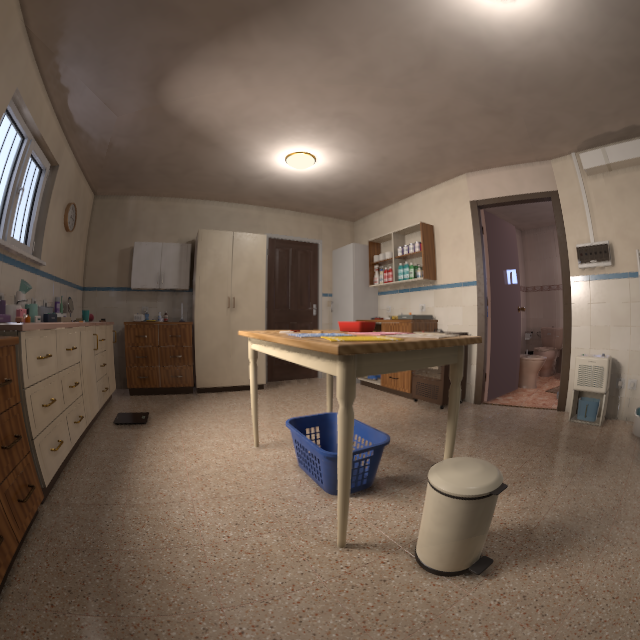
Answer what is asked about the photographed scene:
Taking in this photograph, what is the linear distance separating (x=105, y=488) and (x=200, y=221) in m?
3.297

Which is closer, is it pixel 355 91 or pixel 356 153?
pixel 355 91

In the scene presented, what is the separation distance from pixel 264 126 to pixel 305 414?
2.519 metres

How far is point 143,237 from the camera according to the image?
10.499 feet

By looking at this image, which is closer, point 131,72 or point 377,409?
point 131,72

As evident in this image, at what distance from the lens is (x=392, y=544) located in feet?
2.918

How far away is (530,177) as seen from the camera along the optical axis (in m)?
2.234

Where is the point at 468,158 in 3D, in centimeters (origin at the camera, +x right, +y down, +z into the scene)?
(145.9, -158.7, 240.4)

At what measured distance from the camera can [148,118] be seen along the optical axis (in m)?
1.724

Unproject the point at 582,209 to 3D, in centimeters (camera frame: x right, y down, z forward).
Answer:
(238.9, -100.6, 185.9)

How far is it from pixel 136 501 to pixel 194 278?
2.716 meters

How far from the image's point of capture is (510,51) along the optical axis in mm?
1001

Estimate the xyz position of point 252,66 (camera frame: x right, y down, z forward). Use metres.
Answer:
(-0.424, -1.592, 1.379)

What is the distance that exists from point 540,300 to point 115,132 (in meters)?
6.038

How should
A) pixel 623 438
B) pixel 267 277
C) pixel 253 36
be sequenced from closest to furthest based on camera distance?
pixel 253 36, pixel 623 438, pixel 267 277

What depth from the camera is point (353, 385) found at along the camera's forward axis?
0.884 meters

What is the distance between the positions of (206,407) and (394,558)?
2.329 meters

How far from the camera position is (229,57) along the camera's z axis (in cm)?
127.0

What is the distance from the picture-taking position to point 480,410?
246.7 cm

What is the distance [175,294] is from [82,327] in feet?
5.940

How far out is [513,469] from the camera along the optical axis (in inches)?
51.61

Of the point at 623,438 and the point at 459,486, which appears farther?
the point at 623,438

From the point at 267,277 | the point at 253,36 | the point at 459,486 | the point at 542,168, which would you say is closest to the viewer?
the point at 459,486
